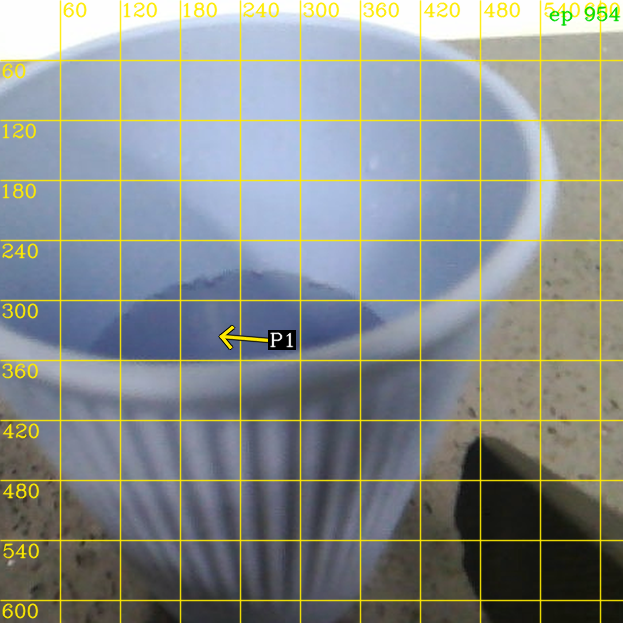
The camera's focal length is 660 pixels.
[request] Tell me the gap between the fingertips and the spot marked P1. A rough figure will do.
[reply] 3 centimeters
